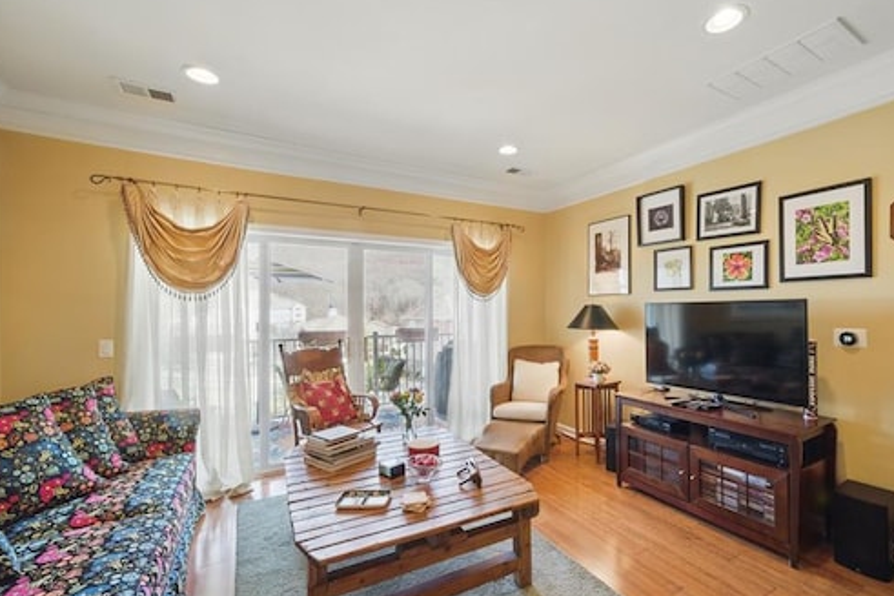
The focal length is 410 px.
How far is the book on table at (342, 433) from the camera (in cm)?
235.7
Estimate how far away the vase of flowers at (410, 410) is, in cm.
263.5
